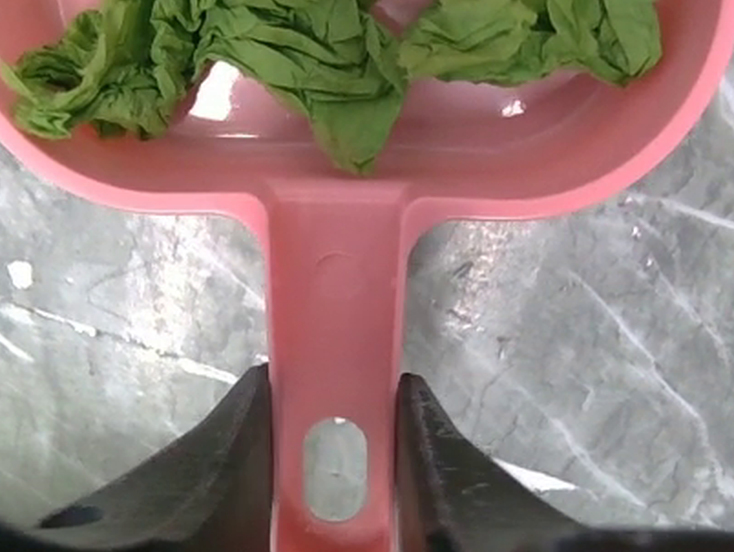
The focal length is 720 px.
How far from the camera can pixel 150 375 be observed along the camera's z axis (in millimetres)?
180

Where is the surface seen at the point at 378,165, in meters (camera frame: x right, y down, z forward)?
(0.002, -0.022, 0.143)

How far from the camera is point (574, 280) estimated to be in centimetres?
17.1

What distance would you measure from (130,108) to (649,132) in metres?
0.095

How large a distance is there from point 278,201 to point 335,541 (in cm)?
7.2

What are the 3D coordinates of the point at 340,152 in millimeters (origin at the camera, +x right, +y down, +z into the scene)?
(-5, -23, 136)

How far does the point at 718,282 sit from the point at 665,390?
0.031 m

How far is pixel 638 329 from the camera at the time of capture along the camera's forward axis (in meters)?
0.176

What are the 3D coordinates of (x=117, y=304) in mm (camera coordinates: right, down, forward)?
(-60, 7, 173)

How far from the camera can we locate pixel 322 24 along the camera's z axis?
13.3 cm

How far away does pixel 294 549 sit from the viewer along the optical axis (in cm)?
14.2

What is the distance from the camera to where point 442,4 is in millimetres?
138

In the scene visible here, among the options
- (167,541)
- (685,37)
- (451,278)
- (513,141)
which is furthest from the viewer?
(451,278)

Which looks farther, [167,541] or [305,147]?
[305,147]

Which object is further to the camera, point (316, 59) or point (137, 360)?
point (137, 360)

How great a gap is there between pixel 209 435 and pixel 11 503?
0.124 metres

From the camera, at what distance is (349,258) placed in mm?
130

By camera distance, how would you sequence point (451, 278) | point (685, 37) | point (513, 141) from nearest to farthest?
point (685, 37), point (513, 141), point (451, 278)

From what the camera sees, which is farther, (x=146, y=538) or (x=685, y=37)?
(x=685, y=37)

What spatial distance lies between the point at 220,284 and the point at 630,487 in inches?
4.84

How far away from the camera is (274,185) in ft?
0.428

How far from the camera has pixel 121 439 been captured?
18.7 cm

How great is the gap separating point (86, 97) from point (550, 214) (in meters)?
0.085
